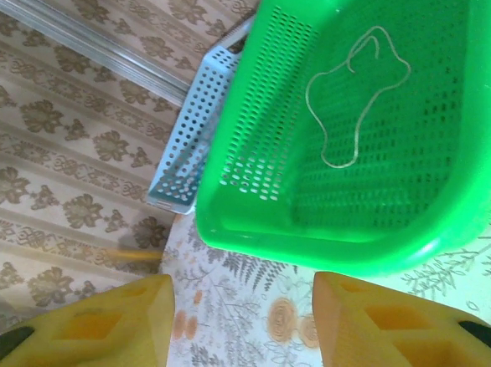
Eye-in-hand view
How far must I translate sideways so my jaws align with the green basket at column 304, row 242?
right: 3.8 cm

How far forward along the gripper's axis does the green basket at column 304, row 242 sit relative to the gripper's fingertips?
8.8 cm

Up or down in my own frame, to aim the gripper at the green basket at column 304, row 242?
down

